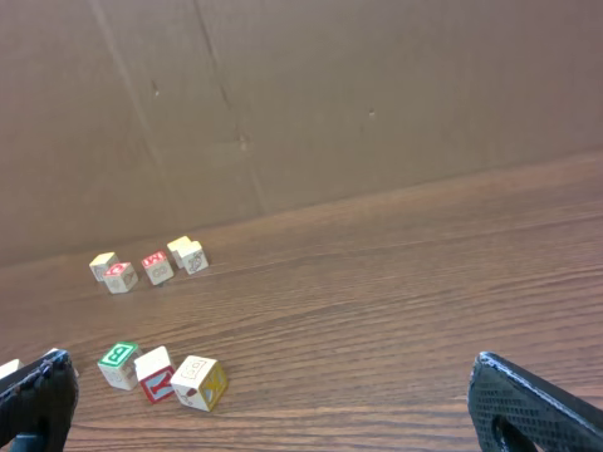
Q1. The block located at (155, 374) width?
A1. For the block located at (155, 374), the width is 3.2 centimeters.

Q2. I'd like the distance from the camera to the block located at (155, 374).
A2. The range from the camera to the block located at (155, 374) is 34.8 centimeters.

